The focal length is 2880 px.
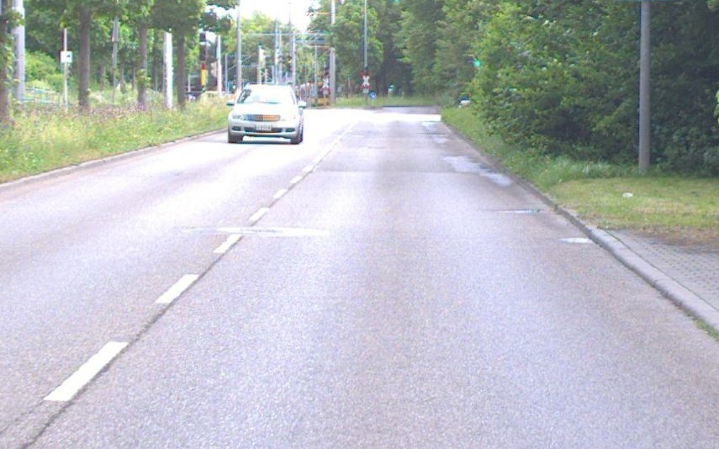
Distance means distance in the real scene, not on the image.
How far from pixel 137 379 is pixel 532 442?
3.12 m

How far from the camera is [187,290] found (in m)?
21.0

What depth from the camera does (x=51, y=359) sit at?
15.7m

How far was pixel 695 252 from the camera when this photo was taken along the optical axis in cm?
2549

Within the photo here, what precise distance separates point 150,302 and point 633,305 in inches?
133

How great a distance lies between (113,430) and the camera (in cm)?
1267

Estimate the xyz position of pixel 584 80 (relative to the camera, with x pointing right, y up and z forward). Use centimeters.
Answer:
(341, 217, 4363)

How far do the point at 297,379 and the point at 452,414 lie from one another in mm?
1811

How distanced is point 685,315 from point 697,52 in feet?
74.9

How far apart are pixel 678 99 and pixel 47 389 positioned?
2994cm

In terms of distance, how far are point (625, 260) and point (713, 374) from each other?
1013cm

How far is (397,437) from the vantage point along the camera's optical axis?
12521 millimetres

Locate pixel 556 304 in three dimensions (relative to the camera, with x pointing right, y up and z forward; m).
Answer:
(1.39, -0.57, 20.35)

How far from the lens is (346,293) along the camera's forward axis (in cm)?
2114

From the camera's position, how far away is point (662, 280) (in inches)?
897

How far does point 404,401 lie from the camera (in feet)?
46.1

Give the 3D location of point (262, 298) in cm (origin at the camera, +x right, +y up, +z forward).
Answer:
(-68, -51, 2039)

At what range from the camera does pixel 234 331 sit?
58.5 feet
